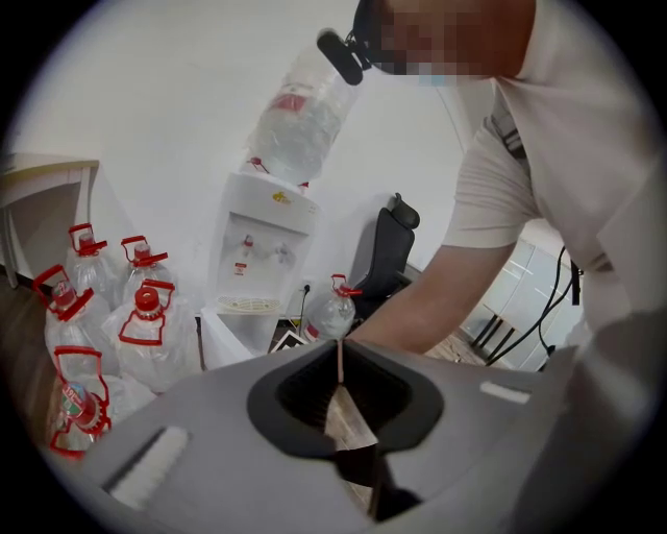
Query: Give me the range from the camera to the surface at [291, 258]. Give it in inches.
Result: 20.5
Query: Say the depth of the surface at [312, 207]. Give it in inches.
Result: 17.8
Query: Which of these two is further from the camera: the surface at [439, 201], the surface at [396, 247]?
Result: surface at [439, 201]
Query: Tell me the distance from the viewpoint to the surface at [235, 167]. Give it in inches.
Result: 19.2
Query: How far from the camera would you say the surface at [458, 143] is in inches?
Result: 45.4
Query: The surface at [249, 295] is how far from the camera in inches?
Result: 20.1
